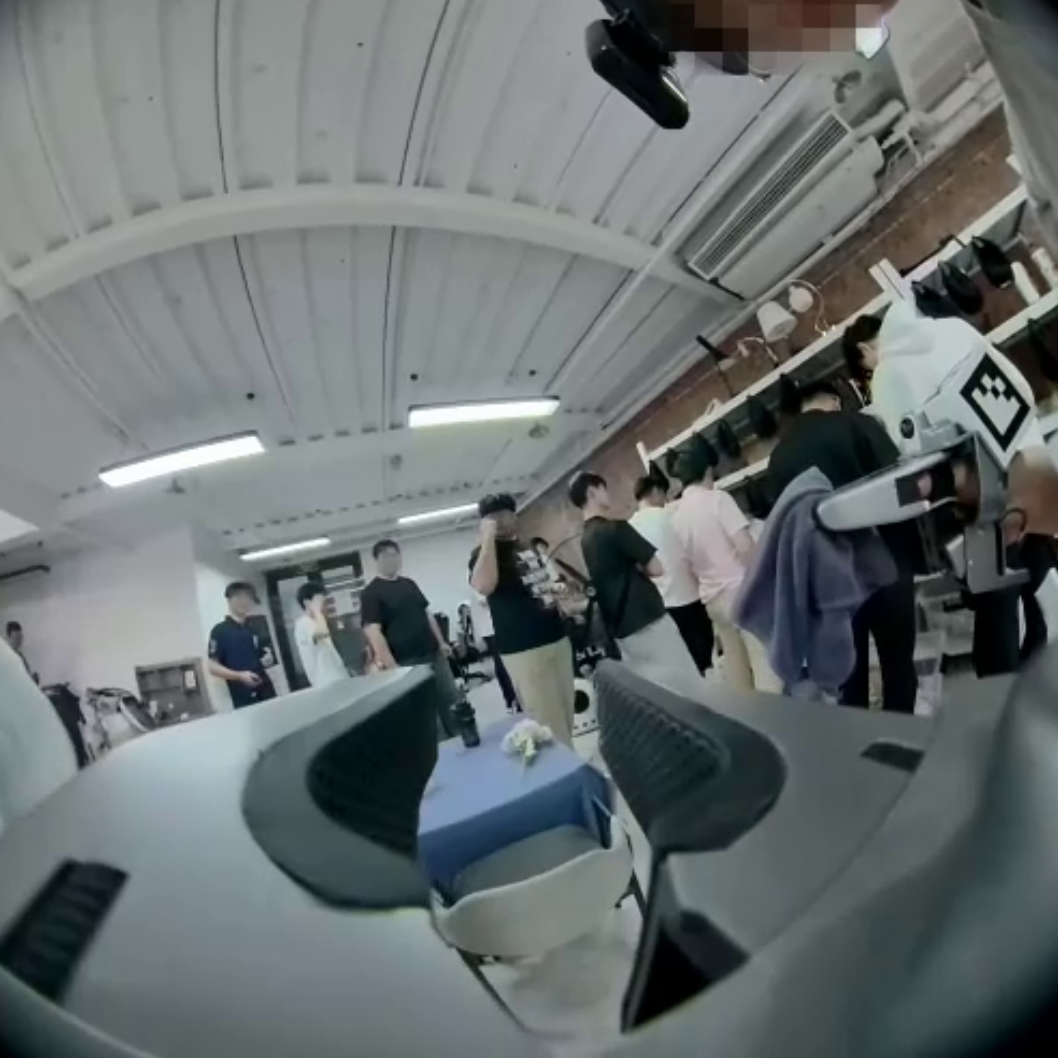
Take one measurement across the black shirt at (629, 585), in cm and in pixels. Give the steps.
True span ≈ 54.8 cm
Opposite edges: (608, 520), (643, 626)
Apparent span = √((643 − 608)² + (626 − 520)²) = 112 px
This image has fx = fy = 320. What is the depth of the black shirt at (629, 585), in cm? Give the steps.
Depth = focal length × true span / apparent span = 320 × 54.8 / 112 = 156.6 cm
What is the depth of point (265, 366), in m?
1.62
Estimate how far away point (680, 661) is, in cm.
144.5
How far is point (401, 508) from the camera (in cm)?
450.8
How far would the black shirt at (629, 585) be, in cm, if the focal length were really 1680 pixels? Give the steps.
Depth = focal length × true span / apparent span = 1680 × 54.8 / 112 = 822.0 cm
